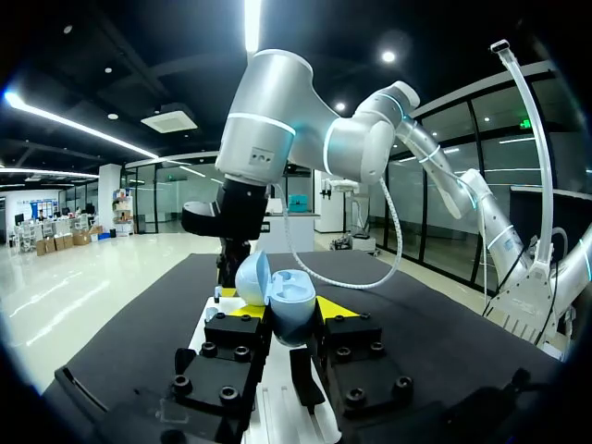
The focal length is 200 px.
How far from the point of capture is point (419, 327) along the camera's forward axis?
0.231m

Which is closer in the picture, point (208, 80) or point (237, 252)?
point (237, 252)

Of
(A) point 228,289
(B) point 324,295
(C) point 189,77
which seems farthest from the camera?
(C) point 189,77

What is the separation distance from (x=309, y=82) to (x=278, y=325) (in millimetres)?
274

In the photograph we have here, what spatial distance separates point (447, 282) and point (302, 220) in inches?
78.92

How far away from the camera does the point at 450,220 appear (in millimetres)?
2002

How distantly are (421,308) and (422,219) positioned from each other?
2777 mm

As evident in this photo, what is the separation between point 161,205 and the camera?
13.558 feet

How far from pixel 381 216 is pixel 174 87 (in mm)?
4113

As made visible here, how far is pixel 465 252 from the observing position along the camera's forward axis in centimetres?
174.1

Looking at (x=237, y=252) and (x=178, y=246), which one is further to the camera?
(x=178, y=246)

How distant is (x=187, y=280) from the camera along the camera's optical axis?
0.424m

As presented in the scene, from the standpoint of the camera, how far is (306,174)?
444.7 centimetres

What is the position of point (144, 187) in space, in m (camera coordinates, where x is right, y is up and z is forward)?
(-4.138, 1.020, 3.946)

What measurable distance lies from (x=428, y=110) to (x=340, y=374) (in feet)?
9.337

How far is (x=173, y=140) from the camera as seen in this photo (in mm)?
3353

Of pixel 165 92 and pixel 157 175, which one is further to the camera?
pixel 157 175

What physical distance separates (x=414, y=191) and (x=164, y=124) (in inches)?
164.96

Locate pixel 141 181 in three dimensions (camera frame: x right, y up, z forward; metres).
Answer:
(-4.276, 1.179, 3.893)

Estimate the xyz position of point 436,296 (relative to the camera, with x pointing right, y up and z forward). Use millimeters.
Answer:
(294, -153, 323)

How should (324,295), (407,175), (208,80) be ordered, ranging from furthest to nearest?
(407,175), (208,80), (324,295)

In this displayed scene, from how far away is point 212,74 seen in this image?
1723mm

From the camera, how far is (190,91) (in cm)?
193.4
